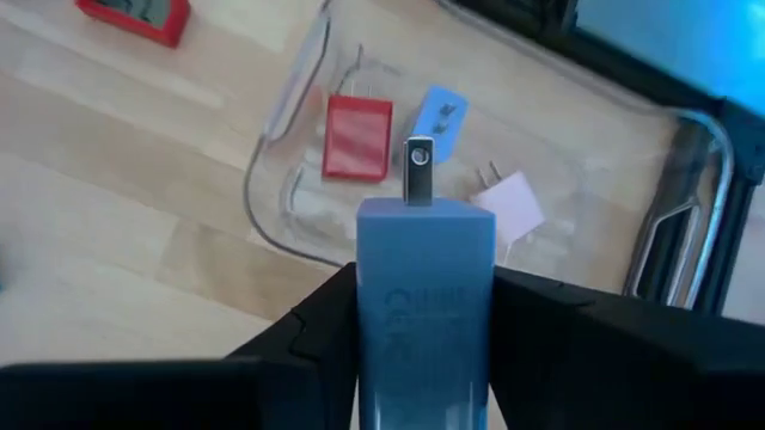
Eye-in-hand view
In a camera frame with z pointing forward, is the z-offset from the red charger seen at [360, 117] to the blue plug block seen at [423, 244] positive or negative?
negative
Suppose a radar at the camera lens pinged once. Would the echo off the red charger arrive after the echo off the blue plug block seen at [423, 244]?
yes
